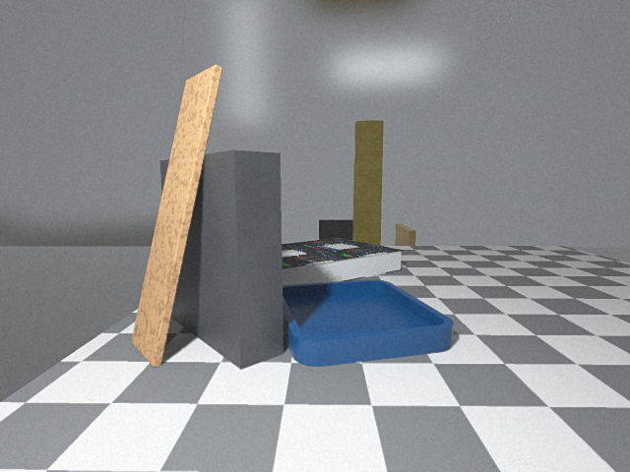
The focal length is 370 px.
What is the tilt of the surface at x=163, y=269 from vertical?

15°

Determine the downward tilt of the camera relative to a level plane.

8°

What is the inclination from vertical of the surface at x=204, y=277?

0°

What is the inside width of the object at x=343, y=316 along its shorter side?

10.5 cm

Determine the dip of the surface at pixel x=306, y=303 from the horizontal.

0°

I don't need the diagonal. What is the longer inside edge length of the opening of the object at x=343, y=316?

12.2 cm

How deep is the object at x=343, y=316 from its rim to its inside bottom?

1.1 cm

